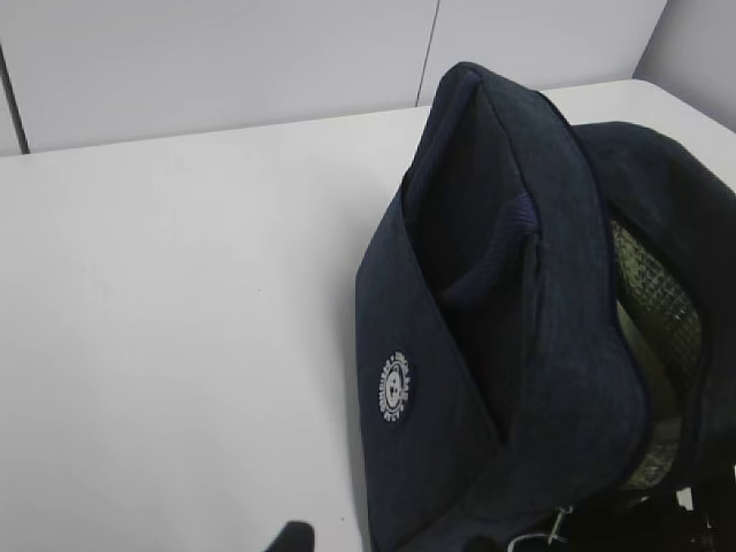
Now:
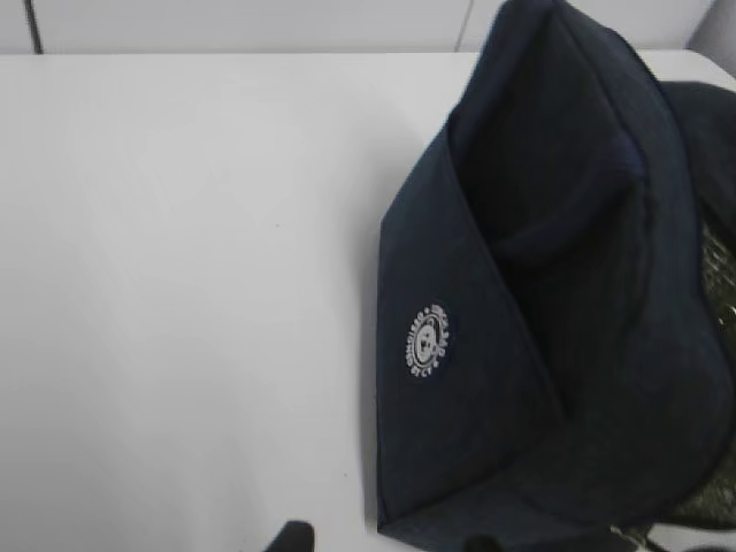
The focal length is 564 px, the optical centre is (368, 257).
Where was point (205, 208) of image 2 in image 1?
[190, 282]
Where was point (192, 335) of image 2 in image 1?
[185, 404]
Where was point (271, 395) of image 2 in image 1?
[264, 454]
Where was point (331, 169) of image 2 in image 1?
[306, 231]
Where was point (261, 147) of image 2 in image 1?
[239, 218]
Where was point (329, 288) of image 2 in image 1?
[312, 344]
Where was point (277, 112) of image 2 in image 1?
[252, 182]
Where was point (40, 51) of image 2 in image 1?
[27, 151]
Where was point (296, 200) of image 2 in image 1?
[275, 264]
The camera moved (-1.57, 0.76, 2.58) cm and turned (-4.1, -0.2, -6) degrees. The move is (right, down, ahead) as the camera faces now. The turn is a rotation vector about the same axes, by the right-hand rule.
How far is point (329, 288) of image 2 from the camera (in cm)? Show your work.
Match in image 1: (312, 344)
Lens distortion: small
With the camera's turn undone = (312, 344) rotated by (4.1, 0.2, 6) degrees = (308, 297)
Shift in x = 308 - 329 = -21 px
Pixels from centre = 308 - 368 = -60 px
Depth = (focal length × move right - pixels from centre × move ahead) / shift = (564 × (-1.57) - (-60) × 2.58) / (-21) = (-885.48 - (-154.8)) / (-21) = -730.68 / (-21) = 34.8 cm
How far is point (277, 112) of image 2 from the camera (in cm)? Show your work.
Match in image 1: (252, 182)
Lens distortion: small
With the camera's turn undone = (252, 182) rotated by (4.1, 0.2, 6) degrees = (263, 129)
Shift in y = 129 - 112 = 17 px
Pixels from centre = 129 - 257 = -128 px
Depth = (focal length × move down - pixels from centre × move ahead) / shift = (564 × 0.76 - (-128) × 2.58) / 17 = (428.64 - (-330.24)) / 17 = 758.88 / 17 = 44.6 cm
